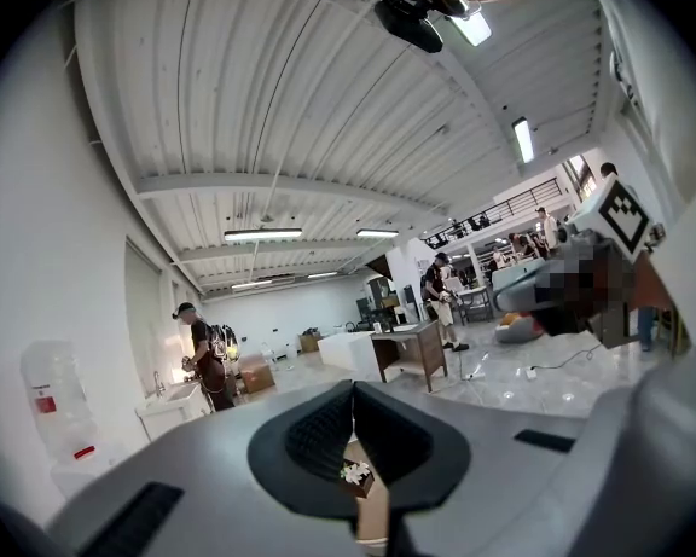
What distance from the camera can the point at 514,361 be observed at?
1689 millimetres

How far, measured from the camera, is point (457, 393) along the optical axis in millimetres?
1626

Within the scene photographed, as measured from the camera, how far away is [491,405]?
1.197 m

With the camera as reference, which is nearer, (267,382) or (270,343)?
(267,382)

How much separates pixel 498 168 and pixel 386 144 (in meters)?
2.754

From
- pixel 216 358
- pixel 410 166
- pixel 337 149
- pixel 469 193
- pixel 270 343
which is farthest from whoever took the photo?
pixel 270 343

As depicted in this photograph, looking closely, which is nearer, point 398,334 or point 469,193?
point 398,334

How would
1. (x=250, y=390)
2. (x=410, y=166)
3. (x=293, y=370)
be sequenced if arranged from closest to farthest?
(x=410, y=166) < (x=250, y=390) < (x=293, y=370)

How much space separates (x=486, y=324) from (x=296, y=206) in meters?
4.764

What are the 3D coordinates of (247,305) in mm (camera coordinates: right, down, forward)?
(-3200, 810, 5343)

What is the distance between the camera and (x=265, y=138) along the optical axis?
5.011ft

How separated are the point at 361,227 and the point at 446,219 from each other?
92.26 inches

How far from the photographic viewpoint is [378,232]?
4.092 metres

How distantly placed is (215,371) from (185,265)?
3071 mm

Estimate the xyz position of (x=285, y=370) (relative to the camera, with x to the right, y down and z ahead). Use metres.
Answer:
(-1.743, 2.525, 4.559)

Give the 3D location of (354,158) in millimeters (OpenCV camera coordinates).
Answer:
(78, -1582, 2191)

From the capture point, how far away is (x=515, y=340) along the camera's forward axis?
2110mm

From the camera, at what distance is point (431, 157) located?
2.406 metres

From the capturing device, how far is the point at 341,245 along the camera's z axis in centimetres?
495.0

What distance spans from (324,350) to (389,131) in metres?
4.557

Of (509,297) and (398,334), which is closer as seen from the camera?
(509,297)

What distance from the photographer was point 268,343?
5.327 metres

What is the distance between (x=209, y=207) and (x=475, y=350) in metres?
4.625
